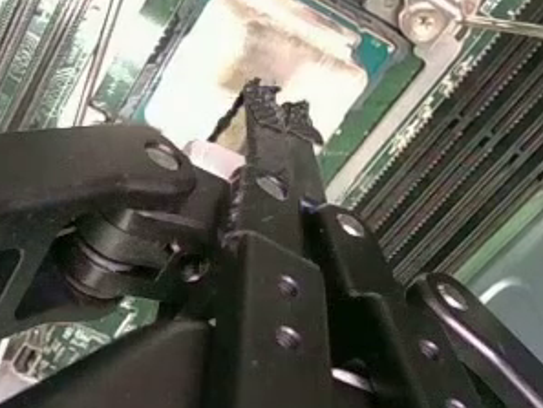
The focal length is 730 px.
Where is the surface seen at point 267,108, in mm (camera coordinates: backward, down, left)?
(-161, -21, 1)

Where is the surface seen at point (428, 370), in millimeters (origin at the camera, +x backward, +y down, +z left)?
(-92, 20, -19)

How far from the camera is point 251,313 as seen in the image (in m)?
0.083

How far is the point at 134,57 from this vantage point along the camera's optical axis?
0.556ft

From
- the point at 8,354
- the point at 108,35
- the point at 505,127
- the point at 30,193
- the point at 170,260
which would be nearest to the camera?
the point at 30,193

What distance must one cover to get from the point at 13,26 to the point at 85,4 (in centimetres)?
1.8

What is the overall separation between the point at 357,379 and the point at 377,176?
10.7 cm

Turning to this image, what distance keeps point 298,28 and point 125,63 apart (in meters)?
0.042

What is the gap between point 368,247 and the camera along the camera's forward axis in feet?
0.411

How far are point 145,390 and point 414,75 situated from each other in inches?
4.95

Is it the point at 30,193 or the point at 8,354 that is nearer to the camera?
the point at 30,193

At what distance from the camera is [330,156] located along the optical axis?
19.0 centimetres

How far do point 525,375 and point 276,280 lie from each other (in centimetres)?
4.3

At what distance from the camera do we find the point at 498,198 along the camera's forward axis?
0.663ft

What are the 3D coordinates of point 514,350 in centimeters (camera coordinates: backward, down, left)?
(-11.6, 2.3, -3.7)

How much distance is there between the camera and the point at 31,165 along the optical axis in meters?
0.093

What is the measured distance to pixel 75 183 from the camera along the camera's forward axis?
95 millimetres

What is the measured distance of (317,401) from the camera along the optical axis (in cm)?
7.6

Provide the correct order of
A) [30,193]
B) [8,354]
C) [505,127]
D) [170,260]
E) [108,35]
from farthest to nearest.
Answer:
[8,354]
[505,127]
[108,35]
[170,260]
[30,193]

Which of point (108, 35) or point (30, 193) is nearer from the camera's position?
point (30, 193)

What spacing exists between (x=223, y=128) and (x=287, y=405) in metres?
0.102

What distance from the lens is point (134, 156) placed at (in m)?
0.109

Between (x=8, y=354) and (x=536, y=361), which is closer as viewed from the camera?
(x=536, y=361)
